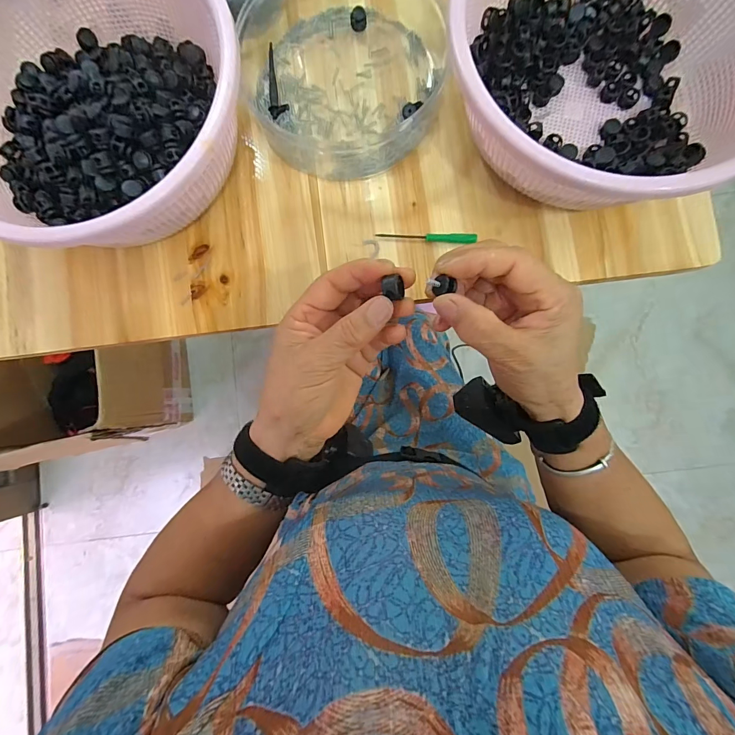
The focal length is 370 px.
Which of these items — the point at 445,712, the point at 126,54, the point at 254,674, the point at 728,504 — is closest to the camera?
the point at 445,712

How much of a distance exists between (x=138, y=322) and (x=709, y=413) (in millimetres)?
1483

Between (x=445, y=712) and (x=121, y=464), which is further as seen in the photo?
(x=121, y=464)

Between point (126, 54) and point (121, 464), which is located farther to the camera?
point (121, 464)

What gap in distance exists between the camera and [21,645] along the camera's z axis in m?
1.081

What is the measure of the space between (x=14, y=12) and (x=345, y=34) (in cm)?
36.5

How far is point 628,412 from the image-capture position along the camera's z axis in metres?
1.155

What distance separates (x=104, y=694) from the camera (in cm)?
18.2

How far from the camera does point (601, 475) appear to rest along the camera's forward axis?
285mm

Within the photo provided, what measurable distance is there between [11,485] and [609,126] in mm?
1562

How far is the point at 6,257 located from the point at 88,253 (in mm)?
88

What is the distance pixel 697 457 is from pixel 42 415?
76.01 inches

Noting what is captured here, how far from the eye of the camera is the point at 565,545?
0.231 meters

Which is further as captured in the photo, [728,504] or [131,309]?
[728,504]

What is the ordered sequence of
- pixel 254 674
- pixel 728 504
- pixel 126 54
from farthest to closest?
pixel 728 504
pixel 126 54
pixel 254 674

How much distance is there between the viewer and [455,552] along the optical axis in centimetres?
22.2

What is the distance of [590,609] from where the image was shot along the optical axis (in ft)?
0.638

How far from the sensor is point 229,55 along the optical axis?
0.295 metres

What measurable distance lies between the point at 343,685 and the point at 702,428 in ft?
4.612

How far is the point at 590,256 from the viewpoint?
1.206ft

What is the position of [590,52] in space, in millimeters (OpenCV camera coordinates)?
(225, -317, 374)

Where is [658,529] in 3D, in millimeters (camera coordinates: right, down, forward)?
(231, 129, 295)

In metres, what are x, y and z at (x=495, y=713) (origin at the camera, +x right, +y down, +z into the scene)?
(0.050, 0.135, 0.145)
